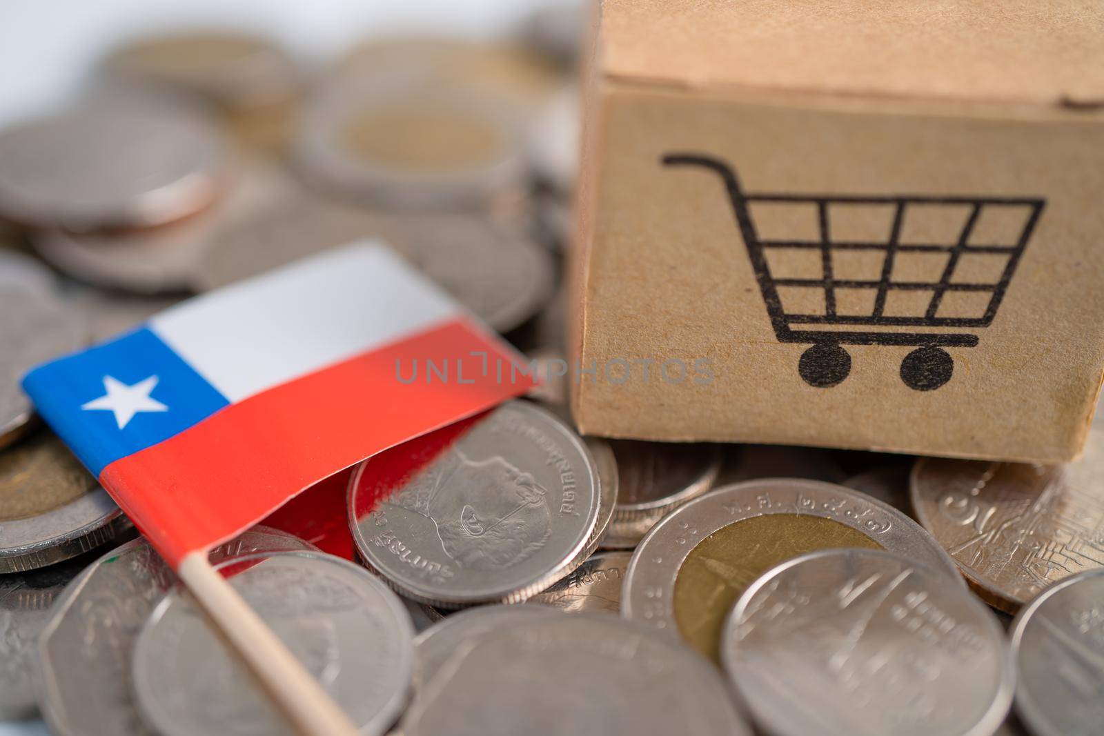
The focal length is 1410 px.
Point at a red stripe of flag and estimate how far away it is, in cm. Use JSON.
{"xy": [303, 436], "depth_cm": 10.7}
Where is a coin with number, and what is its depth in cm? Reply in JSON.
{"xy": [754, 544], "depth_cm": 10.5}
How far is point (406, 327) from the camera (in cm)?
11.9
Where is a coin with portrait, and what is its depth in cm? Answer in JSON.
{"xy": [477, 509], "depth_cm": 10.6}
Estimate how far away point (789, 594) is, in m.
0.10
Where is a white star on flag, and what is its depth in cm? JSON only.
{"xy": [126, 399], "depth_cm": 11.1}
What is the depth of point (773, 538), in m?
0.10
